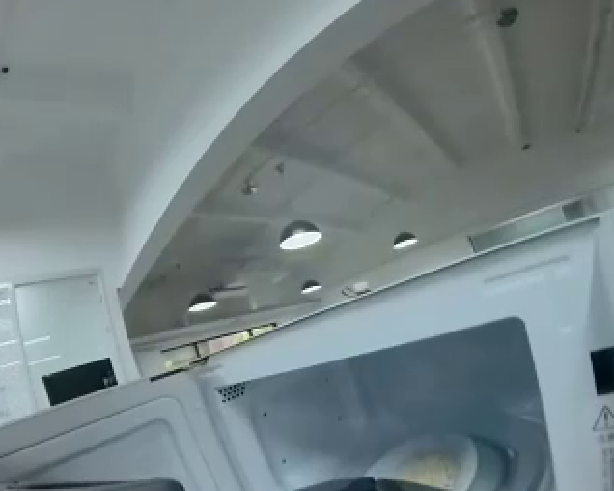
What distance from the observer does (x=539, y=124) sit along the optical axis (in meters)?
3.385

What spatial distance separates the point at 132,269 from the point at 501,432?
3.024m

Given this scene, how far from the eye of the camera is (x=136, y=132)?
248.9cm

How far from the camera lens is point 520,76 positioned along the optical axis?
2.676 metres

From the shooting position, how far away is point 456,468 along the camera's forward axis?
0.637 ft

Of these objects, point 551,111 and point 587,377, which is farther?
point 551,111

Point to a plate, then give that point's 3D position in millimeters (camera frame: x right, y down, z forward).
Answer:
(437, 462), at (126, 214, 217)

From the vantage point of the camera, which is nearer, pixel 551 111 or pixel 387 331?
pixel 387 331

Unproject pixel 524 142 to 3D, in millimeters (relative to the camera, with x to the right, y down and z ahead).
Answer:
(3135, -1782, 3766)

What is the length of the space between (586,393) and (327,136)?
3.527 meters

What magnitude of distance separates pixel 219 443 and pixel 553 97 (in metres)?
4.625

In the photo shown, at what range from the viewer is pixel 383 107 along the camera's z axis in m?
3.068

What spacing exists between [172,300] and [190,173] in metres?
4.003

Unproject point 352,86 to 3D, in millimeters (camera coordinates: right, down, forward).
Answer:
(370, -1519, 2744)

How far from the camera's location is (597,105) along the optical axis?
2.861 meters

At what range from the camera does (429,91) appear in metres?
2.950

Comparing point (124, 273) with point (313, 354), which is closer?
point (313, 354)

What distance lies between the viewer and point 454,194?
460.4cm
